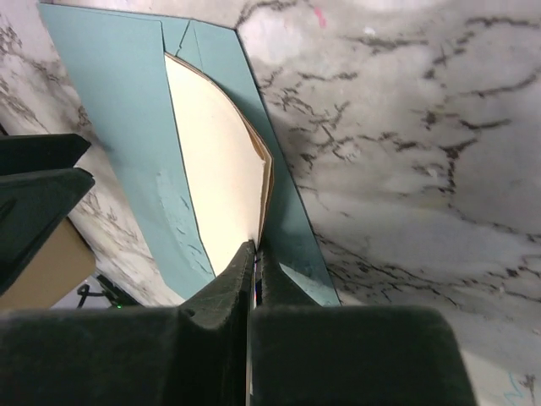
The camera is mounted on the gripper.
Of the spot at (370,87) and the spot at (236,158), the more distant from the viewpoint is the spot at (236,158).
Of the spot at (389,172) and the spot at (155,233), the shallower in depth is the spot at (389,172).
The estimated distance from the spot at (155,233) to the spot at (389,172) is 7.6 inches.
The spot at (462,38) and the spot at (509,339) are 3.3 inches apart.
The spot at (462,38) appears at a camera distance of 2.4 inches.
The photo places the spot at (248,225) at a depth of 5.7 inches.
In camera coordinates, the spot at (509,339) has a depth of 3.7 inches.
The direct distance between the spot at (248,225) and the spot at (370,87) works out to 3.3 inches.
